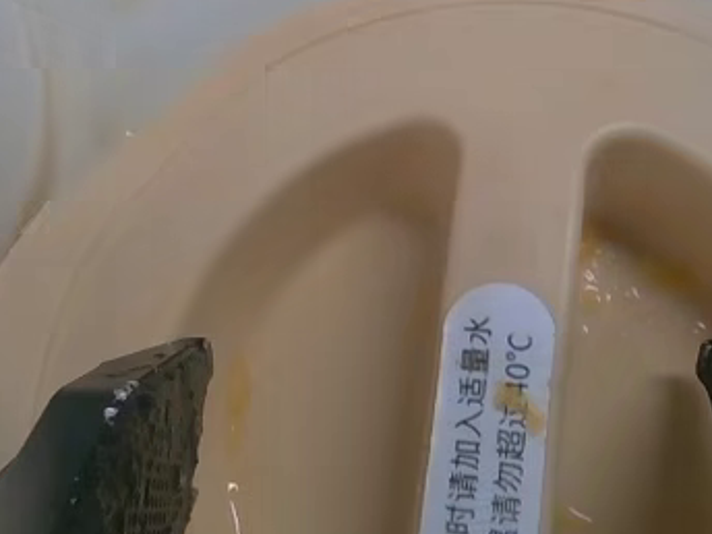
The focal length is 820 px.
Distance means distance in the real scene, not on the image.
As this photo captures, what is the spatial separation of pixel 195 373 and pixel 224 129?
32 mm

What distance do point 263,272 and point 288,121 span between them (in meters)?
0.020

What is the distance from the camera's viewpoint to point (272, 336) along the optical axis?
0.111m

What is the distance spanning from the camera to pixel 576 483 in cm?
9.9

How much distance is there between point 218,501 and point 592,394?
0.049 metres

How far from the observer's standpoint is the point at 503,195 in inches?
3.65

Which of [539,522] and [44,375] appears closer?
[539,522]

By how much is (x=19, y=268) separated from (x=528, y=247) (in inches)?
2.57

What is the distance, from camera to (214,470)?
105 millimetres

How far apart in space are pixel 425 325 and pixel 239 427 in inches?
1.10

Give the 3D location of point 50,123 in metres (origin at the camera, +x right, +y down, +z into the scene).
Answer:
(-0.050, -0.023, 0.135)

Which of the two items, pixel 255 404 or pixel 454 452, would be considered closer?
pixel 454 452

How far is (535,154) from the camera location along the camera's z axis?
0.310ft

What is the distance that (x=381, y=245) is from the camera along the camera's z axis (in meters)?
0.112

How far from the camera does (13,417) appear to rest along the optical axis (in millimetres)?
99

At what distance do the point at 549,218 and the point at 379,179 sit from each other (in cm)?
2.6

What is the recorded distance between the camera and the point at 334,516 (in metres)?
0.101

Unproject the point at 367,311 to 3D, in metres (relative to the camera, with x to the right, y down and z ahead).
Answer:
(0.001, 0.006, 0.109)

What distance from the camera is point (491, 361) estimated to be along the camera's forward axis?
0.276 ft

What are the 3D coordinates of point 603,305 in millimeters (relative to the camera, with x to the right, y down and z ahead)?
(32, 5, 106)

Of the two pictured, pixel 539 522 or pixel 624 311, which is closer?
pixel 539 522
